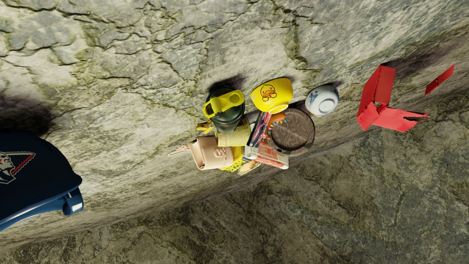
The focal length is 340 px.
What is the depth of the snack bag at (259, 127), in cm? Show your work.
Edges: (266, 112), (252, 146)
Actual span ≈ 11.7 cm
Span in pixels = √((266 − 252)² + (146 − 112)²) = 37 px
Depth = focal length × actual span ÷ span in pixels = 340 × 11.7 ÷ 37 = 107.5 cm
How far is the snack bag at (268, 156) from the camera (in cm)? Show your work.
Edges: (244, 147), (288, 160)
Actual span ≈ 17.7 cm
Span in pixels = √((288 − 244)² + (160 − 147)²) = 46 px
Depth = focal length × actual span ÷ span in pixels = 340 × 17.7 ÷ 46 = 130.8 cm
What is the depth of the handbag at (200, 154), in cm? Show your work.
Edges: (168, 154), (232, 152)
Actual span ≈ 23.5 cm
Span in pixels = √((232 − 168)² + (154 − 152)²) = 64 px
Depth = focal length × actual span ÷ span in pixels = 340 × 23.5 ÷ 64 = 124.8 cm
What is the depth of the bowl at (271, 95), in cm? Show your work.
Edges: (250, 95), (293, 95)
Actual span ≈ 11.7 cm
Span in pixels = 293 − 250 = 43 px
Depth = focal length × actual span ÷ span in pixels = 340 × 11.7 ÷ 43 = 92.5 cm
